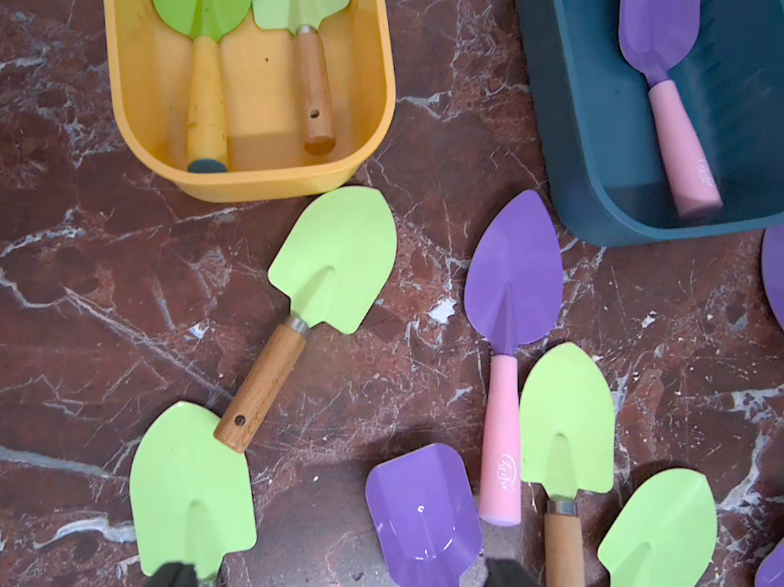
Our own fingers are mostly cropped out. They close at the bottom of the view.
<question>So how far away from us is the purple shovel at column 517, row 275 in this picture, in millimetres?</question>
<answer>335</answer>
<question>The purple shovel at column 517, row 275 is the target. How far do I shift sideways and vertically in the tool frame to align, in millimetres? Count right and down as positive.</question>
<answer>(130, 35)</answer>
